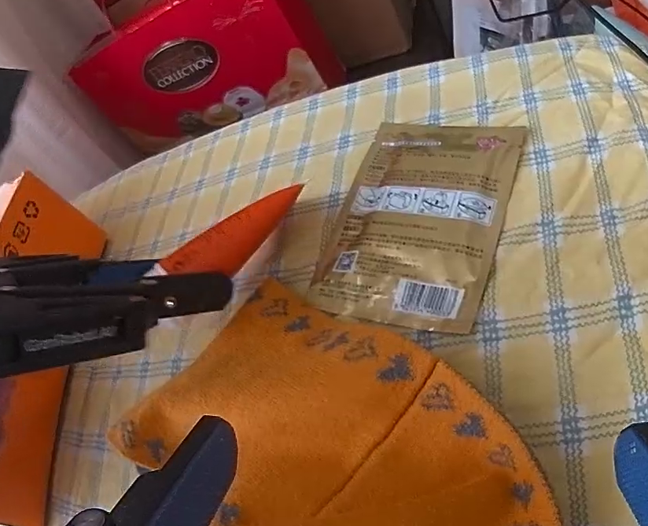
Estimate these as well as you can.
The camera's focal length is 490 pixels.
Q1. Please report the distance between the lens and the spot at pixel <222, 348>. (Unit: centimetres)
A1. 24.1 centimetres

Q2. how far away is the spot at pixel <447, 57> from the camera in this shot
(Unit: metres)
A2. 0.605 metres

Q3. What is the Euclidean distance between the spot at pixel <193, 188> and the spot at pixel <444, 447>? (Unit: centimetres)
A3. 26.5 centimetres

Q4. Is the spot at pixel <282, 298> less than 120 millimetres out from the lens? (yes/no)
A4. no

